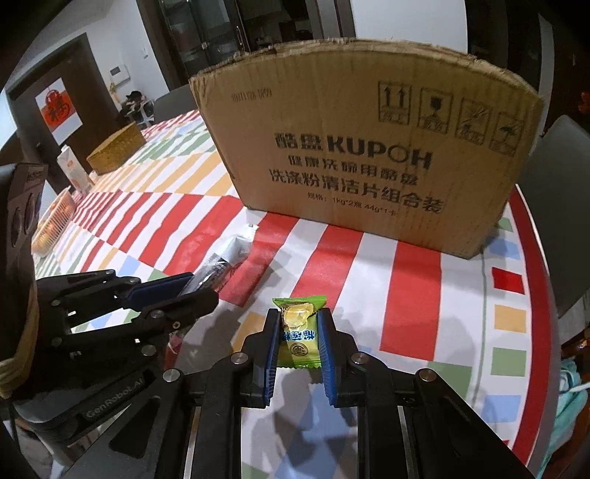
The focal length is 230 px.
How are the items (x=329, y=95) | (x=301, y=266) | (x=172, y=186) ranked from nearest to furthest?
(x=329, y=95)
(x=301, y=266)
(x=172, y=186)

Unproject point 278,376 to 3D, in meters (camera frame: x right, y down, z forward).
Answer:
(-0.013, 0.083, 0.138)

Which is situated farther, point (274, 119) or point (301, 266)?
point (301, 266)

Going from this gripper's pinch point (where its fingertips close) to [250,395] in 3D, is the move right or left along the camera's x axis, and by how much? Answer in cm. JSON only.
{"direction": "left", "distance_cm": 1.7}

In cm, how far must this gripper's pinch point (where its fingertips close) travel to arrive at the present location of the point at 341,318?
4.0

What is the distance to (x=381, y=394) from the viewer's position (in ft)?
0.19

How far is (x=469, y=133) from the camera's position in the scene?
79 mm

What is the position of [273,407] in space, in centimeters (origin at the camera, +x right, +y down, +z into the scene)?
(-1.6, 10.2, 12.5)

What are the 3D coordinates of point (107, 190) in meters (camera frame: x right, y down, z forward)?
(-0.502, -0.167, 0.422)

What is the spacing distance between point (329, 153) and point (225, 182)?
0.19 m

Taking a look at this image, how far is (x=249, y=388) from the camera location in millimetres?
68

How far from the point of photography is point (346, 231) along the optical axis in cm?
19.7

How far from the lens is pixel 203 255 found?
0.21 meters

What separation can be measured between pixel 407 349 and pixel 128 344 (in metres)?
0.16

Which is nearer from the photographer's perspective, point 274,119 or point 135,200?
point 274,119

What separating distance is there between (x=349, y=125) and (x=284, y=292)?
0.13 m

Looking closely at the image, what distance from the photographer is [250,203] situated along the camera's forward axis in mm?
228

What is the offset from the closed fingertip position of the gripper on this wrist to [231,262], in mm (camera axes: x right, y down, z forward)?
(-46, -30, 18)

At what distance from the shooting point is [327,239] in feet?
0.64

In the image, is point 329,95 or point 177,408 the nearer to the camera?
point 177,408

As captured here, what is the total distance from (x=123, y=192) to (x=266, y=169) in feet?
1.34

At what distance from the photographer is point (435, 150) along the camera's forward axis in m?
0.10

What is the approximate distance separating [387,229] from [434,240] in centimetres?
4.1

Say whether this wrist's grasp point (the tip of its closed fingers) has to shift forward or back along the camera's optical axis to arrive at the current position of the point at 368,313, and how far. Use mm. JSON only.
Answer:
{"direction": "forward", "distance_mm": 23}

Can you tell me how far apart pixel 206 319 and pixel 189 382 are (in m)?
0.11

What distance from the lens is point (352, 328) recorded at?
5.85 inches

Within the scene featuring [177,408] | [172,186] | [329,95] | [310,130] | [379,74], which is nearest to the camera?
[177,408]
